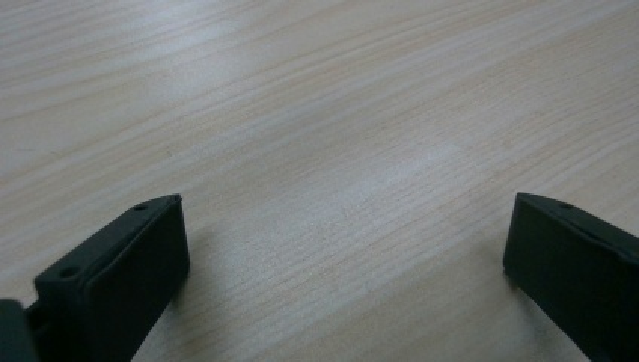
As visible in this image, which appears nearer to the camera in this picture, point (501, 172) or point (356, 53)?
point (501, 172)

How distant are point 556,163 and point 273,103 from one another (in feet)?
0.347

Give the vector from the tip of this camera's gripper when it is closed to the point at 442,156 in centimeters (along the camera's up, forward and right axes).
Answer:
(1.6, 0.3, 3.4)

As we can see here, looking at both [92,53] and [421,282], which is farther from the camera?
[92,53]

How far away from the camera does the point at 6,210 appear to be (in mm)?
106

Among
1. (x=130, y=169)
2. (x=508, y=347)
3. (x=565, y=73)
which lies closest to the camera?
(x=508, y=347)

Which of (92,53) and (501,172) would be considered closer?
(501,172)

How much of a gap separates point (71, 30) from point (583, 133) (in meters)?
0.216

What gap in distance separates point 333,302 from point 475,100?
9.4cm

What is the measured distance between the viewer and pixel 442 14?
152 millimetres

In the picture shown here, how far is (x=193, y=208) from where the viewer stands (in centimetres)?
10.8

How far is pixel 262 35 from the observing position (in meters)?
0.144

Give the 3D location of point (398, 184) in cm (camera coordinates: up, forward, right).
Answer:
(-0.1, 11.2, 2.7)

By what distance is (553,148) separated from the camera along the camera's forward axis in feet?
0.389

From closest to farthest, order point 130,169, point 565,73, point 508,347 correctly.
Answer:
point 508,347
point 130,169
point 565,73

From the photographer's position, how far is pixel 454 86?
0.431 feet

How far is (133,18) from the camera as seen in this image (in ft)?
0.486

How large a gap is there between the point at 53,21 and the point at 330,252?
16.1cm

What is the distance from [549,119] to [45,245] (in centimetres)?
18.0

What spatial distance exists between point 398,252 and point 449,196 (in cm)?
2.7

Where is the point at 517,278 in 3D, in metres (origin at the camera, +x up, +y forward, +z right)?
(-0.027, 0.091, 0.055)

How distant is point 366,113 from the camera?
125mm

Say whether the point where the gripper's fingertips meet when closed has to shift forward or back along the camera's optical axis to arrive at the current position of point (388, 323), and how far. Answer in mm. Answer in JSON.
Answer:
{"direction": "back", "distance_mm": 21}

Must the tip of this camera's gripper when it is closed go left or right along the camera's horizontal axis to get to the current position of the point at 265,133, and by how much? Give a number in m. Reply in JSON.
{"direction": "left", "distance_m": 0.029}

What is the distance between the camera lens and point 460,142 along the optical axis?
0.119 metres

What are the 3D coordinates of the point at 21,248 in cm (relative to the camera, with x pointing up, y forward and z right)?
(-2.1, 10.1, -9.3)

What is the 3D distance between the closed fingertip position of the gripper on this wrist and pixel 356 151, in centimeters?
1.9
